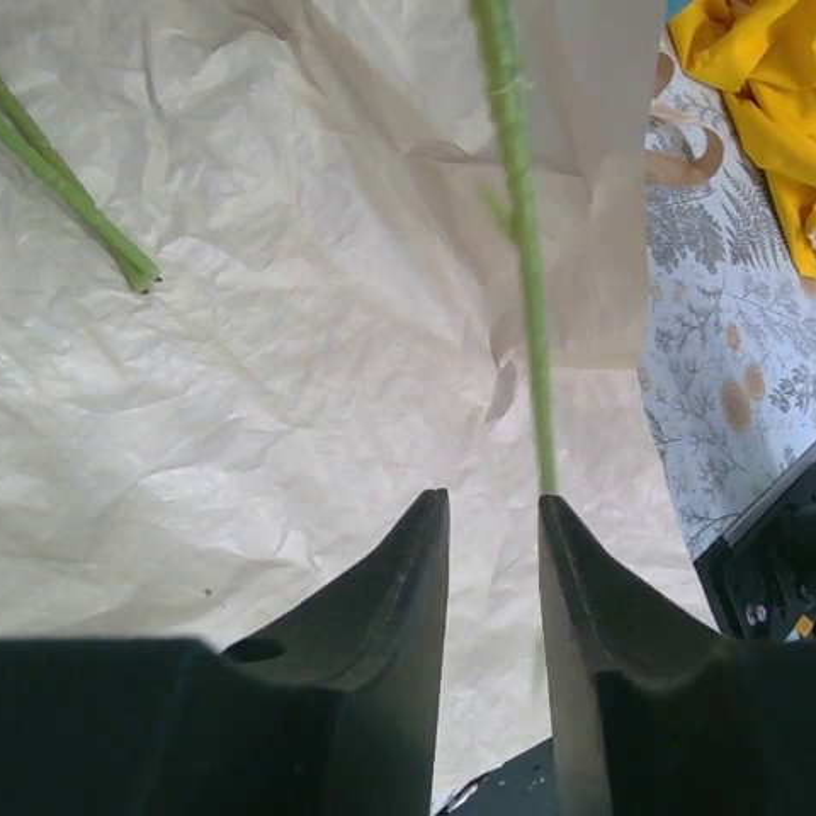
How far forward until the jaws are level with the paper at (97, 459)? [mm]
The forward distance from the fingertips along the gripper's pointing direction to the paper at (97, 459) is 52mm.
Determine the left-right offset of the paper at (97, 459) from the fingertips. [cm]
In the left-right direction, the paper at (97, 459) is displaced from the claw by 12.5cm to the left.
